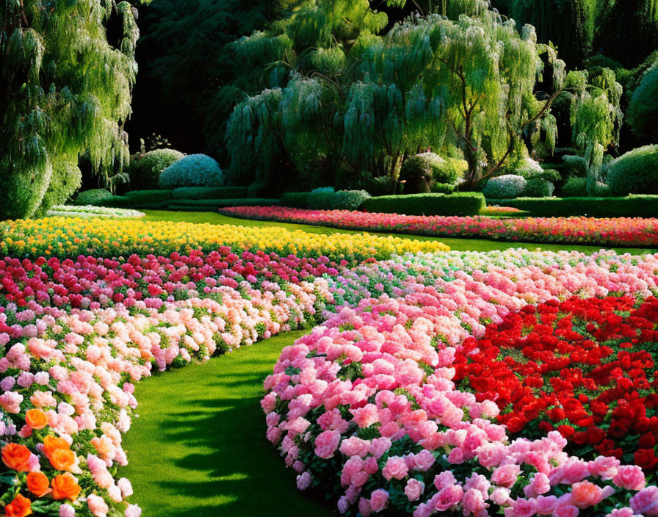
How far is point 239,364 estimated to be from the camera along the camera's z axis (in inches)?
203

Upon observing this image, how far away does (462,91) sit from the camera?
1798cm

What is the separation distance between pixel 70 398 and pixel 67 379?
218 millimetres

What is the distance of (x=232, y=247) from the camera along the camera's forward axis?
331 inches

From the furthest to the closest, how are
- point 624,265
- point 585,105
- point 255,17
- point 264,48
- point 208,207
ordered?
point 255,17
point 264,48
point 208,207
point 585,105
point 624,265

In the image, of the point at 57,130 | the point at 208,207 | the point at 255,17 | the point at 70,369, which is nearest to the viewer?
the point at 70,369

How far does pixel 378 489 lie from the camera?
2705 mm

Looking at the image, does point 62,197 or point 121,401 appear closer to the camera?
point 121,401

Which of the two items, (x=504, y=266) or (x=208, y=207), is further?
(x=208, y=207)

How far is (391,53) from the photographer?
18.5m

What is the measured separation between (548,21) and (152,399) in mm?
30218

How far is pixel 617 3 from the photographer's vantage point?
28.5 metres

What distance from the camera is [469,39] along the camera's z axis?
17078 mm

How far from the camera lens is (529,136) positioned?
31047 millimetres

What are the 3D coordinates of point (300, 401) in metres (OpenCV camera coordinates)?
(-0.16, 0.78, 3.55)

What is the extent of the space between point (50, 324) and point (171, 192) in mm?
20994

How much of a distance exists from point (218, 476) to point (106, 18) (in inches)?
530

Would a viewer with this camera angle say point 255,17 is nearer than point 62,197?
No

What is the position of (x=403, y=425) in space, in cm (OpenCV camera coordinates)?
(35, 79, 307)

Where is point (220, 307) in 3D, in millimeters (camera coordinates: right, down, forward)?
(-951, 429, 5680)

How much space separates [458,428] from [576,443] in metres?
0.51

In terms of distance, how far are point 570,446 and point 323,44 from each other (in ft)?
77.4

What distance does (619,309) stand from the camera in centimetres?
509
